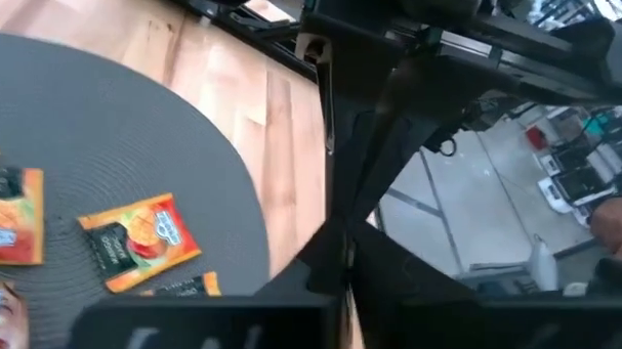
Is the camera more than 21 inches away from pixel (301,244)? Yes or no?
No

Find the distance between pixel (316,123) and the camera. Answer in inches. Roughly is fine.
21

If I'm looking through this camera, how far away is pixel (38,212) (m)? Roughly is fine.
0.24

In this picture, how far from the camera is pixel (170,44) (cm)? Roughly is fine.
43

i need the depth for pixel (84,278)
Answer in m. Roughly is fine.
0.24

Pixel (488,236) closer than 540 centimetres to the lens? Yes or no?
Yes

